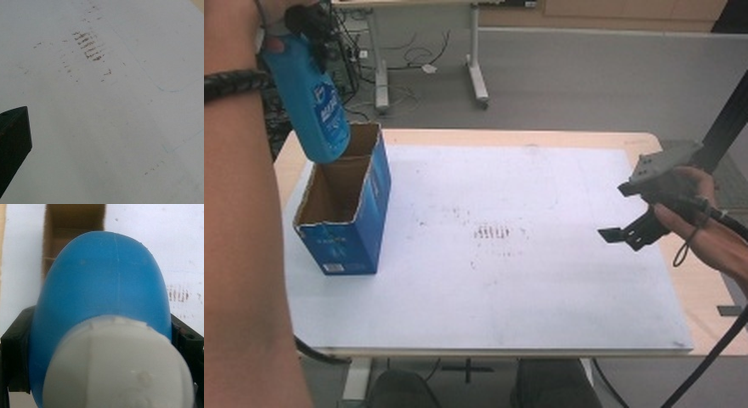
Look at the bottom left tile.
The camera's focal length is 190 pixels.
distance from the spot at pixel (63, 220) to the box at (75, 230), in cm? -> around 5.8 cm
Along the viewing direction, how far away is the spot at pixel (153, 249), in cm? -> around 49.1 cm
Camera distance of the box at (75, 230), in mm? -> around 444 mm
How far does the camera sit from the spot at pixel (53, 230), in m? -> around 0.407 m
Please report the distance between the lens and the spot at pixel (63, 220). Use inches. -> around 15.3 in
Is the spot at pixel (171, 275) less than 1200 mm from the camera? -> yes
